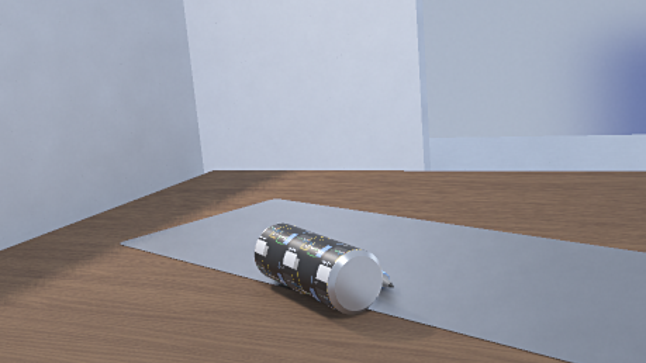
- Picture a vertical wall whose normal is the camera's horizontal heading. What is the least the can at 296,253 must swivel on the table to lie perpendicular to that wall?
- ~31 degrees
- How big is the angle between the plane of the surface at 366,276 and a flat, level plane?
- ~90 degrees
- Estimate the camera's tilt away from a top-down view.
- ~79 degrees
